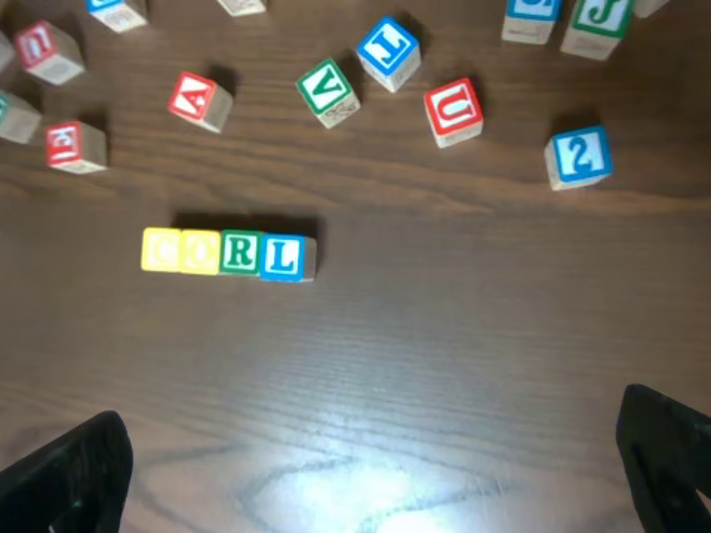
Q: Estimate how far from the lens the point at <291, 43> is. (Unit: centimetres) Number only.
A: 35.3
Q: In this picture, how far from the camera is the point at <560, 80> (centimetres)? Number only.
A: 31.4
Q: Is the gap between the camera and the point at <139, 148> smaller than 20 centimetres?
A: no
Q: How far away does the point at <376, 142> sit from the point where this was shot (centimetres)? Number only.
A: 33.9
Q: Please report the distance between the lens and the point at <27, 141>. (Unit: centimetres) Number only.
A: 39.7
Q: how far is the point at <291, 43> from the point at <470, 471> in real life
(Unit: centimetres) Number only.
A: 32.9
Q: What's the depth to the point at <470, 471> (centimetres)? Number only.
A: 32.2
